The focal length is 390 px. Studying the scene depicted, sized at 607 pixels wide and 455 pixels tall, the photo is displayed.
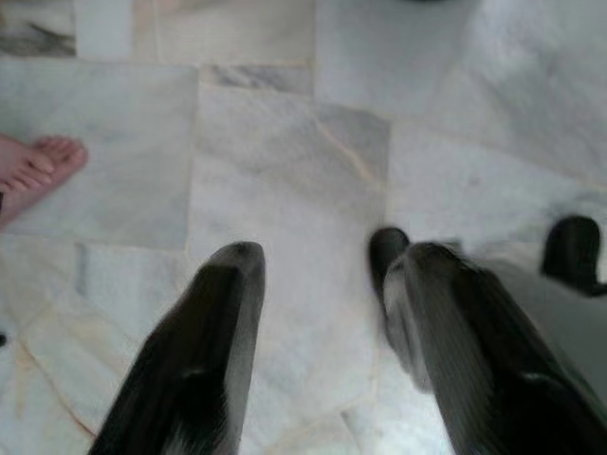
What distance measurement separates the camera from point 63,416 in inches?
27.12

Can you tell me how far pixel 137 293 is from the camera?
676 mm

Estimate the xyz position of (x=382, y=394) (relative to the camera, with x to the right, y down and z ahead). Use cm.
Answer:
(12.8, 27.8, 62.8)

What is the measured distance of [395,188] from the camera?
63.2 centimetres

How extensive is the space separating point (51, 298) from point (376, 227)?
1.954 ft

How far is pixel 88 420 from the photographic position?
2.241 ft

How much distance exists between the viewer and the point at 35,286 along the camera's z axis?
700mm

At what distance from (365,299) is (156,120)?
1.561ft

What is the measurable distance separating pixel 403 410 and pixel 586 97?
58.0cm

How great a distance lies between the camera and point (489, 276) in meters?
0.078

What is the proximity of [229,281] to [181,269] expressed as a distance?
0.628m

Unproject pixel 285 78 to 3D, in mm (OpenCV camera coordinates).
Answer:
(-34, -250, 649)

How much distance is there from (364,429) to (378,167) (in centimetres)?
43.4

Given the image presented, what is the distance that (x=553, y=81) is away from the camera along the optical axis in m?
0.603

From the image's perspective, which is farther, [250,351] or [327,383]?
[327,383]

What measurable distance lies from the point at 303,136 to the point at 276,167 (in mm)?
68

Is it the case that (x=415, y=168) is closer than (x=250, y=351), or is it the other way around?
(x=250, y=351)

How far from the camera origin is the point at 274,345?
64.7 cm

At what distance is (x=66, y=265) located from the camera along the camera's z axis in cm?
69.2

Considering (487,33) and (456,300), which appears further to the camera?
(487,33)

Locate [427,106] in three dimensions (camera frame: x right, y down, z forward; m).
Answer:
(0.201, -0.196, 0.628)
